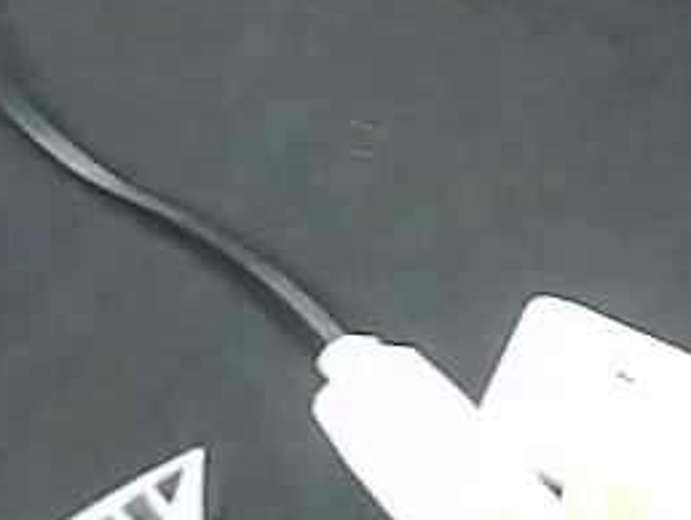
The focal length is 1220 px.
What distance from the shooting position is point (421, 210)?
239mm

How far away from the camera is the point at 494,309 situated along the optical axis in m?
0.234

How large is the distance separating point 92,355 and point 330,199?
0.056 m

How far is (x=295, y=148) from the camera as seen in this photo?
24.4 cm

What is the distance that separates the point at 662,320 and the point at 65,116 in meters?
0.125

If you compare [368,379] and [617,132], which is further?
[617,132]

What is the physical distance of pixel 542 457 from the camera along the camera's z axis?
0.210 metres

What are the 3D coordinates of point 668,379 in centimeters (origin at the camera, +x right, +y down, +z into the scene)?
(5.5, 2.0, 21.1)

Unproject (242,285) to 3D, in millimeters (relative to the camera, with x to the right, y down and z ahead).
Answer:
(-20, 5, 237)

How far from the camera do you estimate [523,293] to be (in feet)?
0.770

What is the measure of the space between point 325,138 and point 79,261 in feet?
0.180

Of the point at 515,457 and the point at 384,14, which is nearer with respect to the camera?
the point at 515,457

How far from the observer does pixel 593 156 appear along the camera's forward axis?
241 mm

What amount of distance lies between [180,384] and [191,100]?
58mm

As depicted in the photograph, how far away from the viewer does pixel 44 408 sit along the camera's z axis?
0.759 feet

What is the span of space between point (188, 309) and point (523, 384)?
0.066 m

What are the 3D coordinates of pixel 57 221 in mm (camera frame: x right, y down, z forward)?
(-58, -8, 241)

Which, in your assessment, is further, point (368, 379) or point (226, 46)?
point (226, 46)

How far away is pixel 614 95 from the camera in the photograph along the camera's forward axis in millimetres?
244

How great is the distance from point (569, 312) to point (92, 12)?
0.381ft

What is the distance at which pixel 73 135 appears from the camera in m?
0.246
